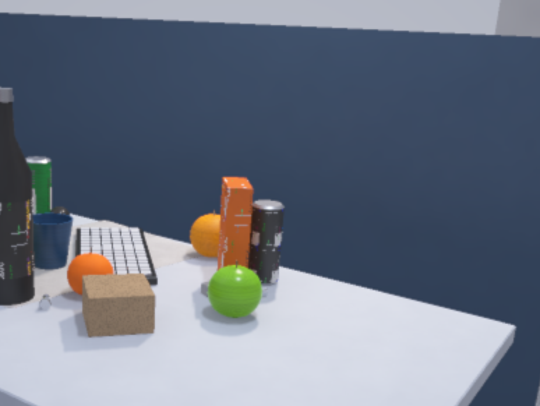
the can seen at (265, 240) camera range (inches): 44.0
the point at (117, 254)-the bottle seen at (4, 211) closer to camera: bottle seen at (4, 211)
d(the cup seen at (52, 240), the point at (229, 212)) (inches): 11.8
Euclidean distance the box seen at (235, 222) to the bottle seen at (4, 211) (inches): 13.4
